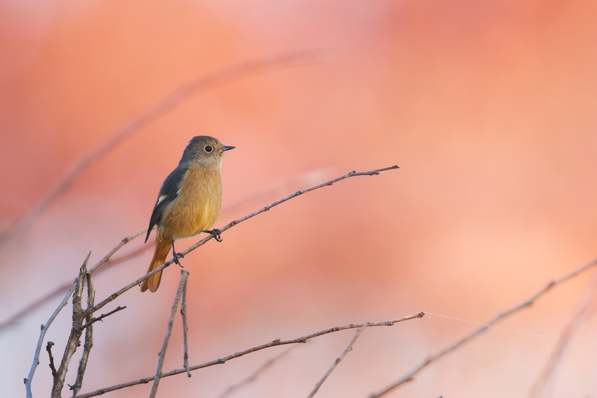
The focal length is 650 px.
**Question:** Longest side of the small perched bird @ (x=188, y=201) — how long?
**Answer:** Approx. 13.6 centimeters

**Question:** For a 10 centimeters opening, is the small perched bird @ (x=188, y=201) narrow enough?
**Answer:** Yes

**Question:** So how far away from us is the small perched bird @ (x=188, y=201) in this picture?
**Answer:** Approx. 51.1 centimeters

